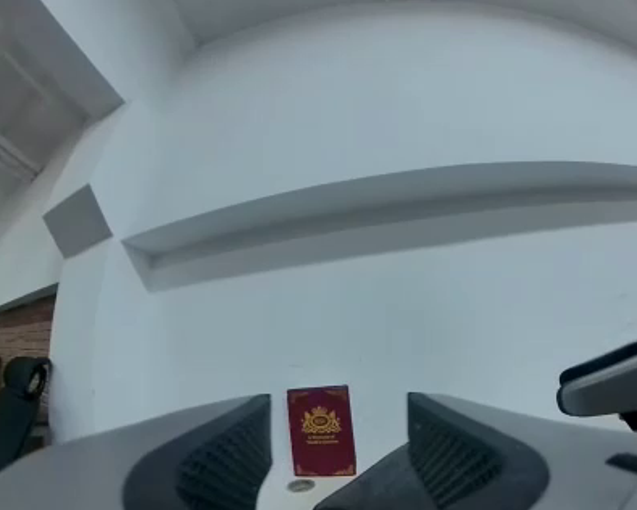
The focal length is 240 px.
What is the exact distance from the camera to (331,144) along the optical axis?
720mm

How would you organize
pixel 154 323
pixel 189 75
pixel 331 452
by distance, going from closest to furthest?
pixel 331 452
pixel 154 323
pixel 189 75

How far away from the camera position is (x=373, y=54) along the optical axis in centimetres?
93.3

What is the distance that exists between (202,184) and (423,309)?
79.0 centimetres

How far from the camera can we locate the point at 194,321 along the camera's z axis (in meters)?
0.760

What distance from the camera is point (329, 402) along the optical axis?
0.531 m

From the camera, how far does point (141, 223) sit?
78.4 cm

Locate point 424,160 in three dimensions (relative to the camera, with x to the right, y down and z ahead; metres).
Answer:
(0.291, -0.270, 0.625)

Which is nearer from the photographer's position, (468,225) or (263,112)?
(468,225)

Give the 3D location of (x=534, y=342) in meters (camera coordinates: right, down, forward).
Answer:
(0.595, 0.236, 0.495)

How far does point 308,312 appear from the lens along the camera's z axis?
2.245 ft

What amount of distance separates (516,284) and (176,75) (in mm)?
2095

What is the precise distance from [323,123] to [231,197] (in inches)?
15.11

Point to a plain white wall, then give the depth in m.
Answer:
(474, 108), 0.678 m

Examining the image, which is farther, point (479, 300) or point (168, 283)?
point (168, 283)

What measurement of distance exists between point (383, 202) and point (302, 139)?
32.8cm

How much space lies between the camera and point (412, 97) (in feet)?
2.459

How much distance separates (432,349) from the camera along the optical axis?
564mm
